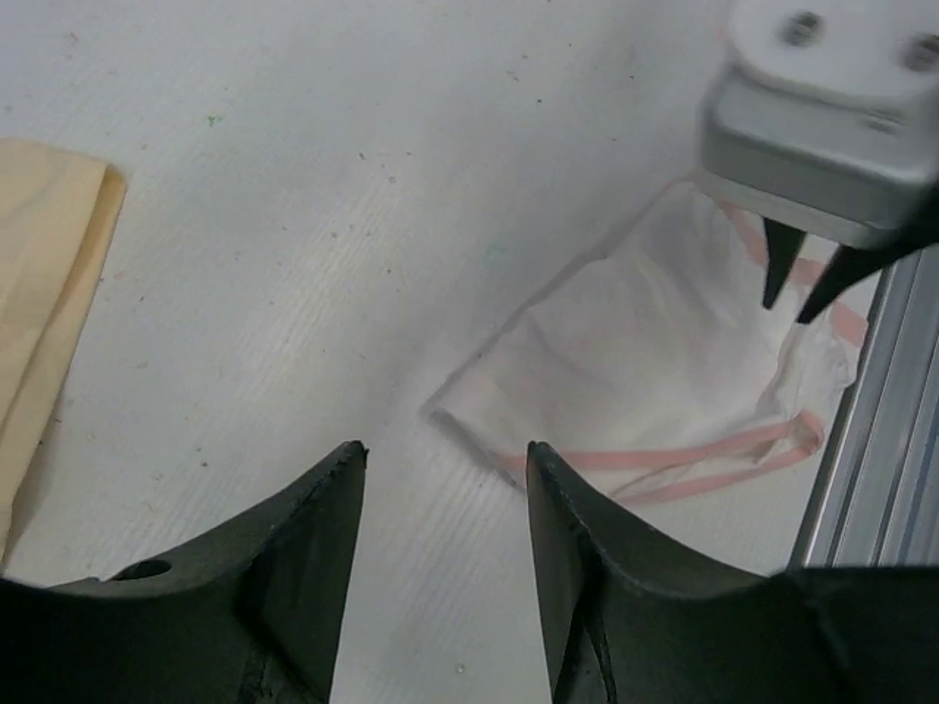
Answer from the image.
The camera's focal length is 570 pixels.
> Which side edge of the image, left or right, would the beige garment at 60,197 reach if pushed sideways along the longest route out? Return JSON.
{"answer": "right"}
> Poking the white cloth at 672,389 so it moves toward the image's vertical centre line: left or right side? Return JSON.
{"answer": "right"}
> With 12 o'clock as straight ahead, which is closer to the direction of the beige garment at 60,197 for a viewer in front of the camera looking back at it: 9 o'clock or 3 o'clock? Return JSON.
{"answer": "3 o'clock"}
